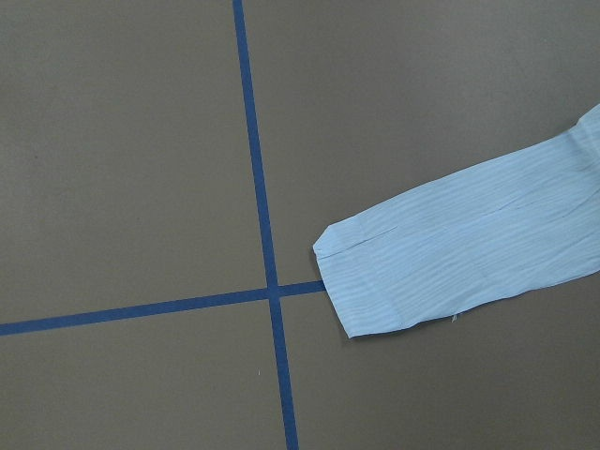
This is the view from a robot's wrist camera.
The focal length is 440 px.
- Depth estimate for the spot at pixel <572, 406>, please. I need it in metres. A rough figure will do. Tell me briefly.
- The spot at pixel <572, 406> sits 0.38 metres from the camera.
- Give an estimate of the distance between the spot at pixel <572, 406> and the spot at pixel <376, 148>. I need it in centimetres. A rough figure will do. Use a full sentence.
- The spot at pixel <572, 406> and the spot at pixel <376, 148> sit about 29 centimetres from each other.
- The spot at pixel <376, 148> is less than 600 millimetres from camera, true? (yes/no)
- Yes
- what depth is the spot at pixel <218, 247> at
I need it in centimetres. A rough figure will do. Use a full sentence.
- The spot at pixel <218, 247> is at a depth of 40 centimetres.
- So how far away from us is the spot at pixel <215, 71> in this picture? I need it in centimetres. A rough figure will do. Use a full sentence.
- Measured from the camera, the spot at pixel <215, 71> is 44 centimetres away.
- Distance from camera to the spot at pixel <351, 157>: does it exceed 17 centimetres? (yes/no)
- Yes
